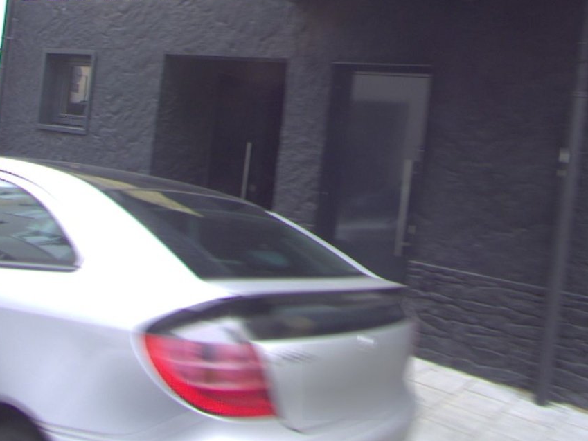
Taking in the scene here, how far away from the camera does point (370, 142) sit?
6.08 metres

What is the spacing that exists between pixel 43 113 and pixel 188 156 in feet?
6.71

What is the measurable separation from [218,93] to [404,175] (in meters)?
3.09

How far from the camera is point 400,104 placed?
5.89 metres

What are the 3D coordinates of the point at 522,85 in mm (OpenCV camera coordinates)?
(1758, -999, 5079)

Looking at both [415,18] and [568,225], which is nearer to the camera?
[568,225]

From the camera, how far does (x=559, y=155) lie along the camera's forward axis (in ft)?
16.2

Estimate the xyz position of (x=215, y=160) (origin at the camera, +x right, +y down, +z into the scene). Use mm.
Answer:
(-953, -707, 8431)

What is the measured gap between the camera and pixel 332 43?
6.16 m

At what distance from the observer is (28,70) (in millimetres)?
8664

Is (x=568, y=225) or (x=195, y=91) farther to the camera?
(x=195, y=91)

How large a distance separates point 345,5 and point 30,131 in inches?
179

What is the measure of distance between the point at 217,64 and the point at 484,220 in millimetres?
4021

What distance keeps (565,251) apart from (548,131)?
89 centimetres

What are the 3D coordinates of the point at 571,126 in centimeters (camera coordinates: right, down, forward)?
(204, -67, 485)

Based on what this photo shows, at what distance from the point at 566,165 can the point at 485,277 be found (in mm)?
1048

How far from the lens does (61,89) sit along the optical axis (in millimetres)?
8555

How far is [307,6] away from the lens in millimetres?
6257

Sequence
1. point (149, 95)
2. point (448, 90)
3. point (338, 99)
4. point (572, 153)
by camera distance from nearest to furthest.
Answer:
point (572, 153)
point (448, 90)
point (338, 99)
point (149, 95)

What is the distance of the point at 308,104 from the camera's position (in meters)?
6.25

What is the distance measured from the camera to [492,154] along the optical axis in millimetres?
5207

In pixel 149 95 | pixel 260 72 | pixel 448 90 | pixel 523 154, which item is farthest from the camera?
pixel 260 72

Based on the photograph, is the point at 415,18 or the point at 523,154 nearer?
the point at 523,154
